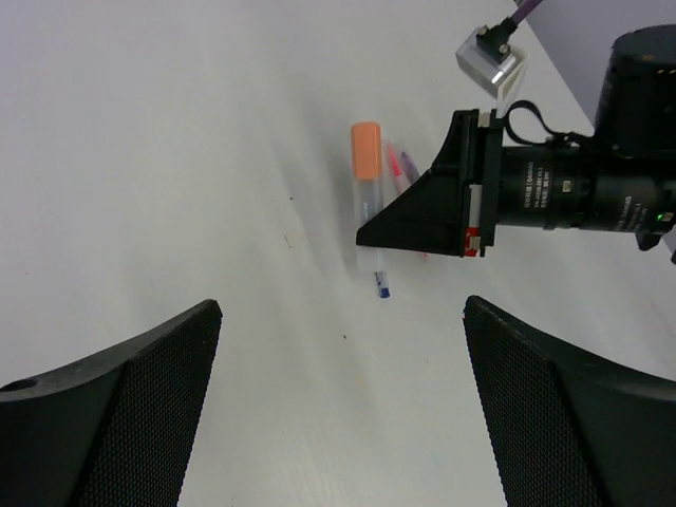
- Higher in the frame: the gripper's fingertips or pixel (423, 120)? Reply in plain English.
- Pixel (423, 120) is higher in the frame.
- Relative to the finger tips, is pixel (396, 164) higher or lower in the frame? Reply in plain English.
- In the frame, pixel (396, 164) appears higher than the finger tips.
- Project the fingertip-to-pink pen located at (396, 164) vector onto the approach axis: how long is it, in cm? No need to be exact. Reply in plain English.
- Depth-wise, along the approach, the pink pen located at (396, 164) lies in front of the fingers by 29 cm.
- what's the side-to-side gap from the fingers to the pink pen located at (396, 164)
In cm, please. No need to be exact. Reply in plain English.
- The lateral shift required before the jaws line up with the pink pen located at (396, 164) is 6 cm to the right.
